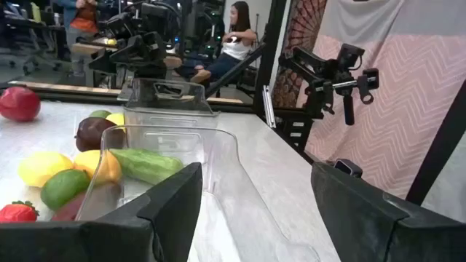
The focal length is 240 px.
- How far into the scene is the strawberry at (17, 212), counting from the camera, in cm? Roughly is fine. Spell it out.
- Twenty-four centimetres.
- How far into the scene is the lemon at (39, 167), counting from the camera, in cm? Roughly is fine. Spell it out.
- Thirty centimetres.
- Identify whether the strawberry at (17, 212) is left or right of the gripper in the image.
- Left.
- Vertical misalignment, gripper frame, to the strawberry at (17, 212): how much and which way, in cm? Roughly is fine. Spell it out.
- Down ten centimetres.
- lateral offset of the lemon at (39, 167) from the gripper fingers, in cm? Roughly is fine. Spell it out.
- Left twenty-six centimetres.
